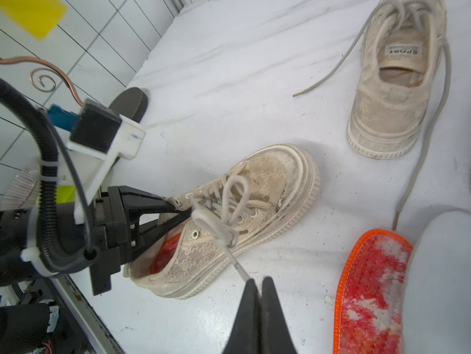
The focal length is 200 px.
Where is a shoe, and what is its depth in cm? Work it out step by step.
Pixel: (268, 191)
Edge pixels: (133, 280), (310, 156)
Span in pixels = sqrt((310 - 133)^2 + (280 - 156)^2) = 216 px
Physical span ≈ 24.0 cm
Distance = focal length * physical span / span in pixels = 200 * 24.0 / 216 = 22.2 cm
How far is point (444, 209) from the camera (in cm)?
21.2
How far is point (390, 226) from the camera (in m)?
0.22
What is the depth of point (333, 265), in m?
0.23
